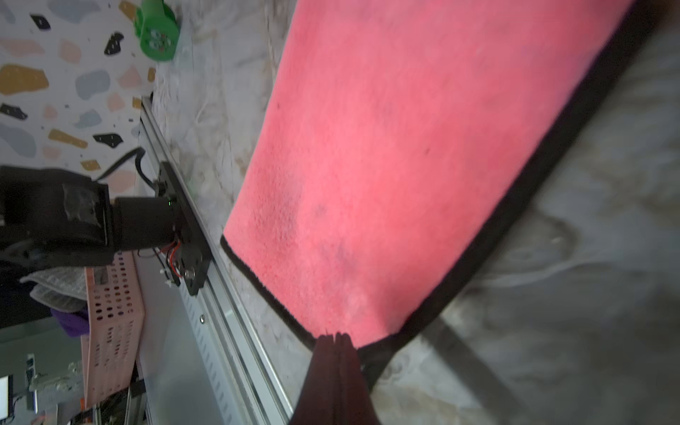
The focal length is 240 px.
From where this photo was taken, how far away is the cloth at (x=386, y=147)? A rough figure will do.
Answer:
0.11 m from the camera.
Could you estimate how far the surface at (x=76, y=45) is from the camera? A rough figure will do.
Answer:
Approximately 0.39 m.
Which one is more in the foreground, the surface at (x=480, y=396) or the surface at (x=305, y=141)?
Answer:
It looks like the surface at (x=480, y=396) is nearer.
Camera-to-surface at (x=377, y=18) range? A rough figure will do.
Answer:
It's roughly 0.11 m from the lens.
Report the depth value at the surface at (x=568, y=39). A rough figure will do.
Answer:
Depth: 0.07 m.
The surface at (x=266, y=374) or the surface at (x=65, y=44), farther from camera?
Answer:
Farther: the surface at (x=65, y=44)
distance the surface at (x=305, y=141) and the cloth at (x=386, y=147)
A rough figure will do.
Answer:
Looks like 0.06 m.
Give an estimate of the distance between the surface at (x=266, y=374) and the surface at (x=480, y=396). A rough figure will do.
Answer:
Somewhere around 0.17 m.
